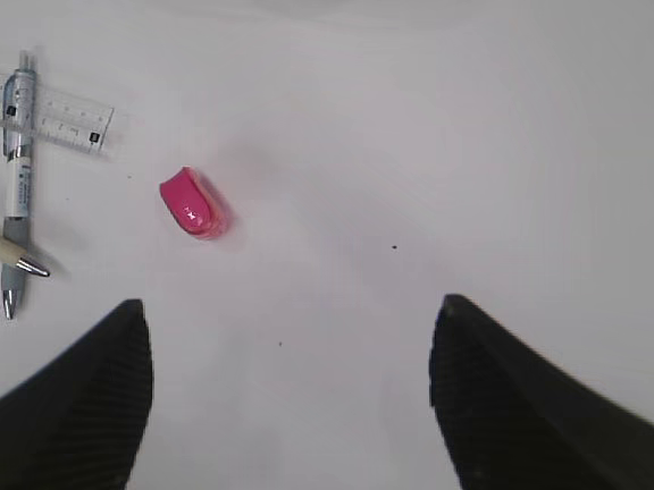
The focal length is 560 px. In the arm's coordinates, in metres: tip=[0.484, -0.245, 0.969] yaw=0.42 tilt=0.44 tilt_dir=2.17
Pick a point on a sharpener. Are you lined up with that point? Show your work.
Sharpener: at (194, 204)
Going straight down, the gripper lands at: (309, 243)
Gap right in the image ~ -0.056 m
Gap up in the image ~ 0.022 m
Image right, in the arm's axes = (cos(yaw), sin(yaw)) = (cos(0.42), sin(0.42)) = (0.913, 0.408)
Image up, in the arm's axes = (-sin(yaw), cos(yaw)) = (-0.408, 0.913)
Move = gap right * image right + gap up * image up = -0.056 * (0.913, 0.408) + 0.022 * (-0.408, 0.913) = (-0.060, -0.003) m
Goal = tip + move = (0.484, -0.245) + (-0.060, -0.003) = (0.424, -0.248) m
Distance to move = sqrt((-0.060)**2 + (-0.003)**2) = 0.060 m
Lined up (within 0.02 m)? 0.060 >= 0.02, so no
